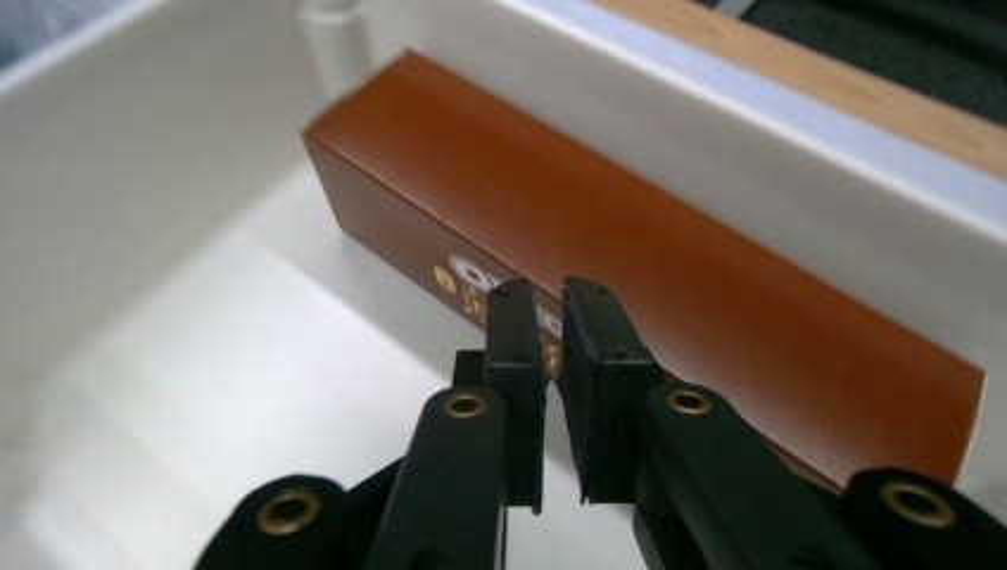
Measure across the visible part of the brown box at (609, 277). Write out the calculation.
Real span ≈ 18.9 cm
Edges: (318, 118), (958, 468)
Apparent span = √((958 - 318)² + (468 - 118)²) = 729 px
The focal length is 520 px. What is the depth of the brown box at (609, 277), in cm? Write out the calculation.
Distance from the camera = focal length × real span / apparent span = 520 × 18.9 / 729 = 13.5 cm
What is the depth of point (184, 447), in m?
0.16
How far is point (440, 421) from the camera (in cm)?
6.6
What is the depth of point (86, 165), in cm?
14.7
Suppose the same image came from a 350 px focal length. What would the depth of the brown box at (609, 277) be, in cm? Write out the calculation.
Distance from the camera = focal length × real span / apparent span = 350 × 18.9 / 729 = 9.1 cm
